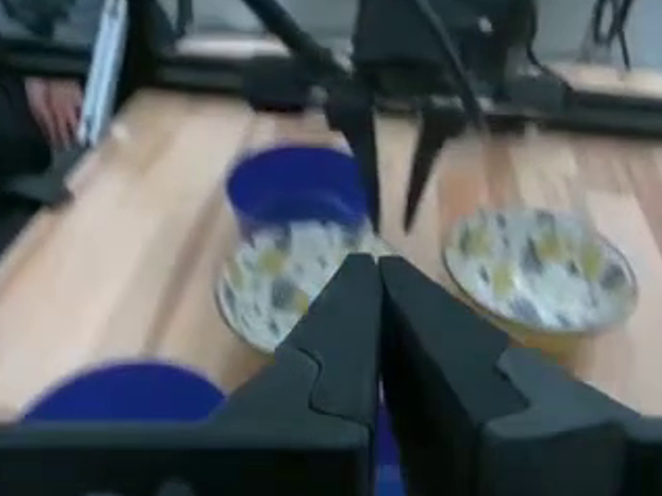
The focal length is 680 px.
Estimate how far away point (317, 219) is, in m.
0.525
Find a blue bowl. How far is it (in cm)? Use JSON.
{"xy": [292, 184], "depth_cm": 55.0}
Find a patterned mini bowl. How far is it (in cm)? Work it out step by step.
Pixel: (538, 267)
Edges: (469, 215), (610, 328)
Size in the image = sqrt((610 - 469)**2 + (328 - 215)**2) = 181 px
True size ~ 12.0 cm
Depth = focal length * true size / size in the image = 680 * 12.0 / 181 = 45.1 cm
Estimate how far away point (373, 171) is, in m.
0.407
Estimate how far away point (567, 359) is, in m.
0.434
